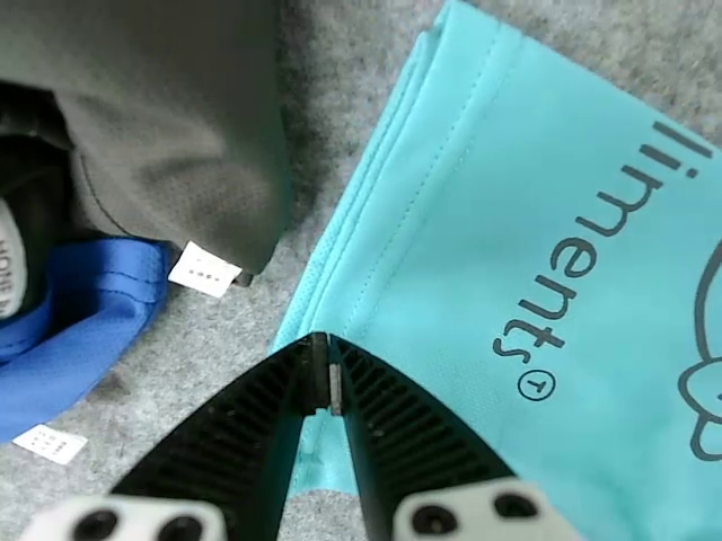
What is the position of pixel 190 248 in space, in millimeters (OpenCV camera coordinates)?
(-37, -3, 119)

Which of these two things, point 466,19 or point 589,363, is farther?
point 589,363

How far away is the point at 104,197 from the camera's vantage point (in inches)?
4.91

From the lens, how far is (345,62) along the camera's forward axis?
0.424 feet

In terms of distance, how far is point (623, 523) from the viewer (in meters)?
0.18

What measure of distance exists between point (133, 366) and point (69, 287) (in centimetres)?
3.5

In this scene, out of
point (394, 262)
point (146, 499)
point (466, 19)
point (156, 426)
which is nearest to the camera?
point (146, 499)

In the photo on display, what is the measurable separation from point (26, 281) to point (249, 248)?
0.06 meters

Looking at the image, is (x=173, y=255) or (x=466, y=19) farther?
(x=173, y=255)

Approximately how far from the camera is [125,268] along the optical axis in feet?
0.48

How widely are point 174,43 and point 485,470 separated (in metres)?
0.08

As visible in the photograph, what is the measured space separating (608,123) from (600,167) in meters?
0.01

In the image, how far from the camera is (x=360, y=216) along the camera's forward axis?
13.9cm

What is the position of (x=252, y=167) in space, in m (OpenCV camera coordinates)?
(-0.019, -0.019, 0.103)

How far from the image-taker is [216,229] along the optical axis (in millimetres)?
113

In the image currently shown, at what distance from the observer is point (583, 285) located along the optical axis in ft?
0.48

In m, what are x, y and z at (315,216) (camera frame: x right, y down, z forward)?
(-0.009, -0.013, 0.147)

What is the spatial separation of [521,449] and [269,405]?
0.347ft

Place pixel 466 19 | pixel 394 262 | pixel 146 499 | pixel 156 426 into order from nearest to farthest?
pixel 146 499, pixel 466 19, pixel 394 262, pixel 156 426

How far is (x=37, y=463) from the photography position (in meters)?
0.19

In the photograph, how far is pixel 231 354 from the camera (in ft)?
0.56

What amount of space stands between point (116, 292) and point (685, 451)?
188mm
